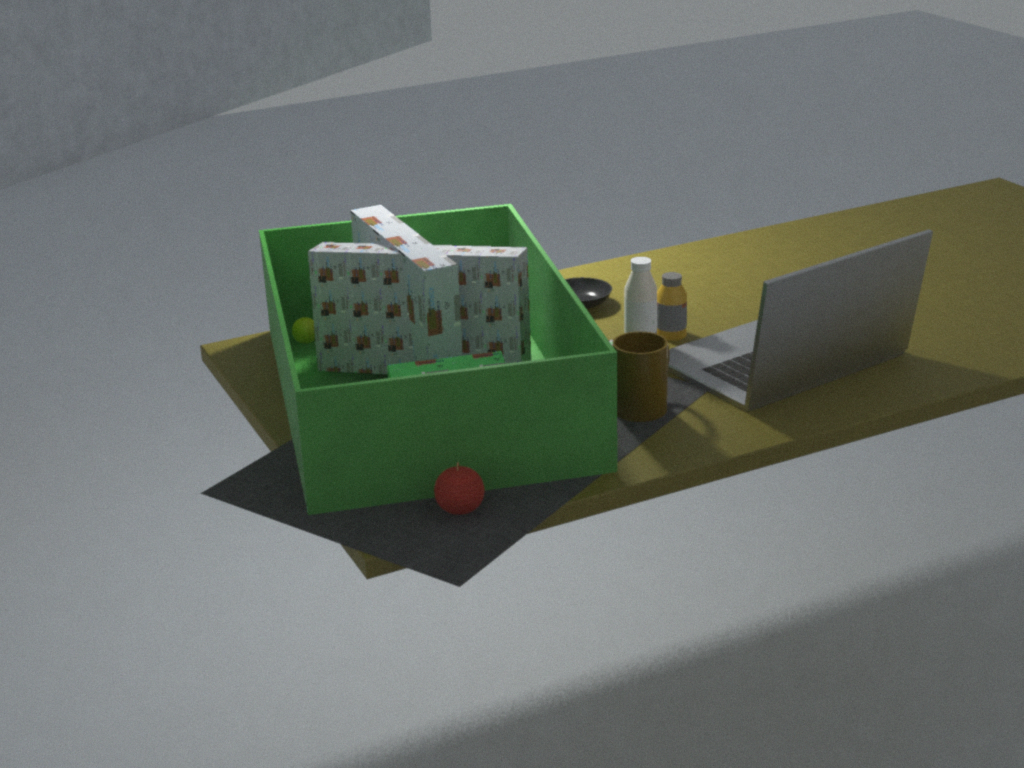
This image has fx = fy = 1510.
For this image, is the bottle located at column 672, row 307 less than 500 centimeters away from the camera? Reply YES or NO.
YES

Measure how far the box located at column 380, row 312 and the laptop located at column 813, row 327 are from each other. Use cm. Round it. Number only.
61

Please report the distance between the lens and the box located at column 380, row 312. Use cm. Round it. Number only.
219

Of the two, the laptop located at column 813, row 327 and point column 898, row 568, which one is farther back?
point column 898, row 568

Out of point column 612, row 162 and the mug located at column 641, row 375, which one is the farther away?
point column 612, row 162

